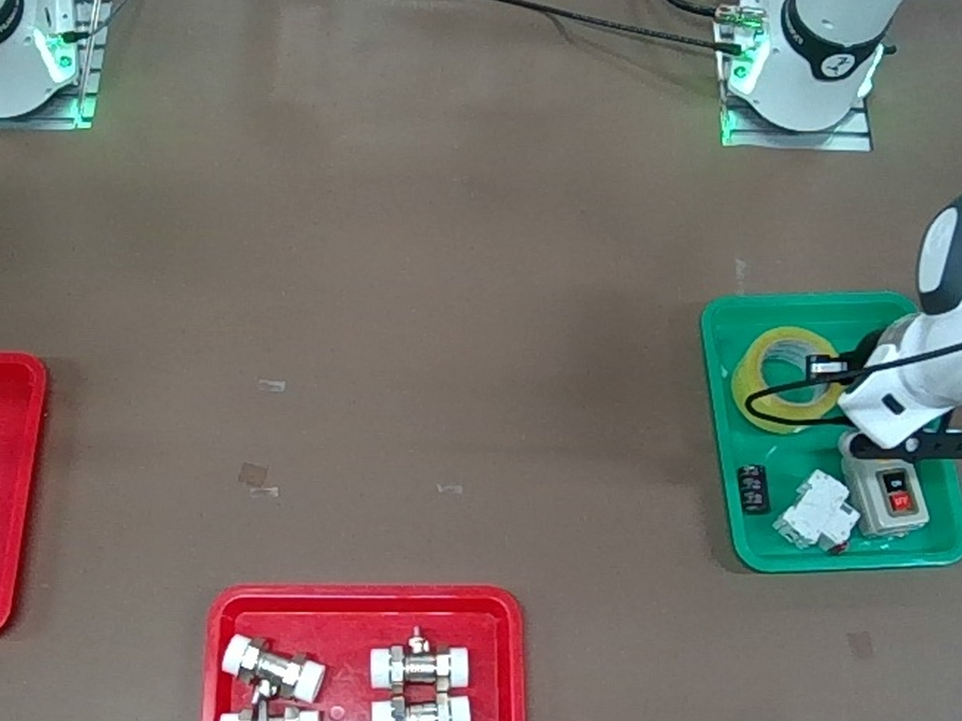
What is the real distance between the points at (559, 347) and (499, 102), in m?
0.356
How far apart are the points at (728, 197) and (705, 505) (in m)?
0.414
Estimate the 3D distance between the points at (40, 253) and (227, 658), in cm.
57.8
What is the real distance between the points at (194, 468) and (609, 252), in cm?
57.7
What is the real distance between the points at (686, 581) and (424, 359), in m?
0.397
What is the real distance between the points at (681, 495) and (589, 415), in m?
0.140
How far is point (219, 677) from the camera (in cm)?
101.1
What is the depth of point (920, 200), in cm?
122.4
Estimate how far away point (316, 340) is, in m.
1.166
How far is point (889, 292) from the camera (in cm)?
115.8
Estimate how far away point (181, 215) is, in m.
1.224
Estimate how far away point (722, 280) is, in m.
1.188
